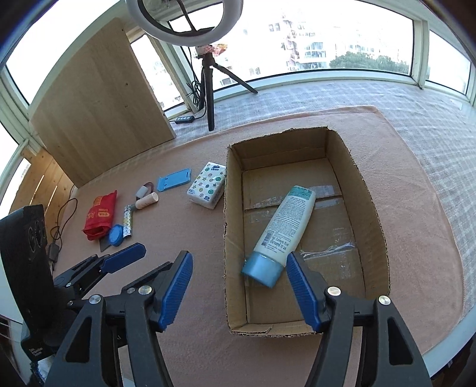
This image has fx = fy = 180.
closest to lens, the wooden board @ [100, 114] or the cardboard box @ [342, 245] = cardboard box
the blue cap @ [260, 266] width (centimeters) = 3.0
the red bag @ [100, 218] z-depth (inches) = 13.5
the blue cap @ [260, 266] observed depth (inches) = 7.9
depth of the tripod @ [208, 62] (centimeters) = 32.8
